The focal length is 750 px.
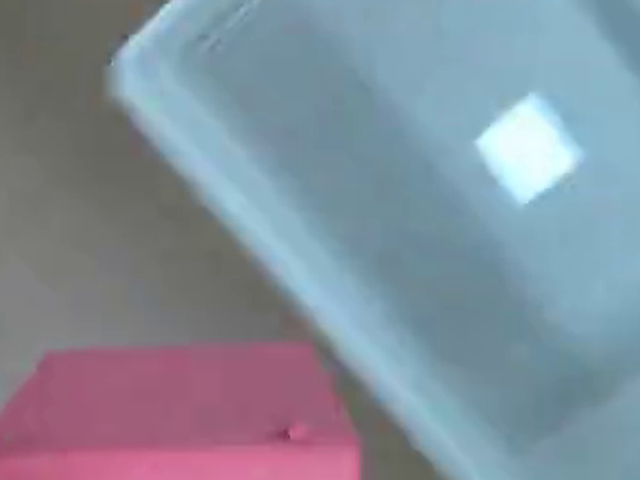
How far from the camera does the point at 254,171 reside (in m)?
0.385

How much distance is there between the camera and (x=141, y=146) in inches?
15.00

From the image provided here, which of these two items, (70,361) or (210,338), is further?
(210,338)

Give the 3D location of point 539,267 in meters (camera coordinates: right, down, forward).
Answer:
(0.115, 0.016, 0.413)

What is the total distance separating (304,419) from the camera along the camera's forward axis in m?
0.121

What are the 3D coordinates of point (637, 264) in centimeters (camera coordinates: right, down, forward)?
(16.5, 1.4, 41.6)

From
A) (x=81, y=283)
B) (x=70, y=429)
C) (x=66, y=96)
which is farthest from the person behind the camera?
(x=81, y=283)

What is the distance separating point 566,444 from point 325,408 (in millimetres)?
342

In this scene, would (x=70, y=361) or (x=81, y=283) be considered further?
(x=81, y=283)

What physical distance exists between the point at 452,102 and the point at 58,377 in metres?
0.286

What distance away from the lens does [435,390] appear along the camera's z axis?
0.428m

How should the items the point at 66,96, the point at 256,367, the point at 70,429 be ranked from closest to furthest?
the point at 70,429 < the point at 256,367 < the point at 66,96

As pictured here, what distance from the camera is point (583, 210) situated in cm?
40.5

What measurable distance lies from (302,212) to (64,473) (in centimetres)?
29.7

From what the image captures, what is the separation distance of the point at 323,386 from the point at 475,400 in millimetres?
312

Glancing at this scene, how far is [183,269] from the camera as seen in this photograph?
401 millimetres

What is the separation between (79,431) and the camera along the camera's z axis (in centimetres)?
11.3

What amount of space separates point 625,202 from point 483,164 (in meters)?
0.077

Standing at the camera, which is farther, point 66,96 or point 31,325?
point 31,325

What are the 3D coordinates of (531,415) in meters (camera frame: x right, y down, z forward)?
(0.119, 0.101, 0.437)

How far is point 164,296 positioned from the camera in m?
0.404

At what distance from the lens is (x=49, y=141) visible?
37.7 cm

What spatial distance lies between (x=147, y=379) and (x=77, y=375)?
15 mm
